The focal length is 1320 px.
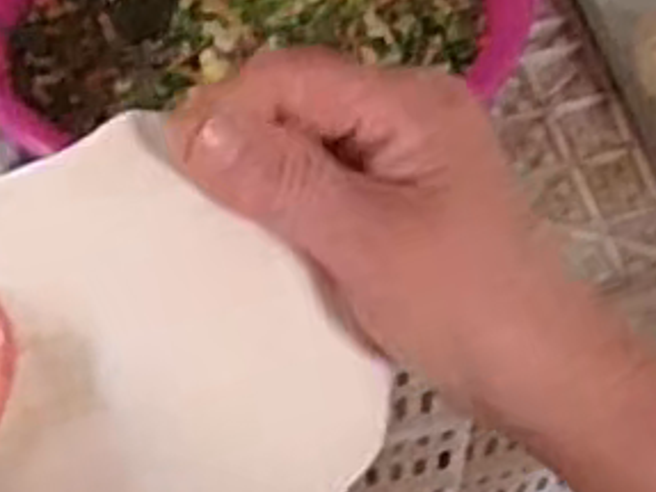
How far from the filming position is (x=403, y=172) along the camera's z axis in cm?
32.8

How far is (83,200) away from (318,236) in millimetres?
57

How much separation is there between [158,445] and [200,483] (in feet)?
0.051

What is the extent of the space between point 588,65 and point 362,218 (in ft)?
1.854

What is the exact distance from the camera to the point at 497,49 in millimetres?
721

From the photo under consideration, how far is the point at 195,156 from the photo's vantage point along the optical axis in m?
0.318

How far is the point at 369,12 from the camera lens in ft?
2.487

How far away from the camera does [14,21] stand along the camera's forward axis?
789 millimetres

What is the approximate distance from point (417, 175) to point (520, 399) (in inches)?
2.44

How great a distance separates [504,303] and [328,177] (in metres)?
0.053

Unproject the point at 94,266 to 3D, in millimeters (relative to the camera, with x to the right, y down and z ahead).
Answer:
(-56, 5, 321)

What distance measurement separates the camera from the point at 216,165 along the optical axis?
319 mm

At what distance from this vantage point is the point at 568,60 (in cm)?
85.2

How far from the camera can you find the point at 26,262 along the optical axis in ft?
1.039

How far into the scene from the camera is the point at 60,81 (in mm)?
801

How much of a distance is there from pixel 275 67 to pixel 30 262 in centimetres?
7.6

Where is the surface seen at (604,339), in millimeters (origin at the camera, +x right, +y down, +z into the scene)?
(71, 24, 335)

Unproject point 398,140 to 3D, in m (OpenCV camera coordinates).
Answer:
(0.018, -0.026, 0.327)
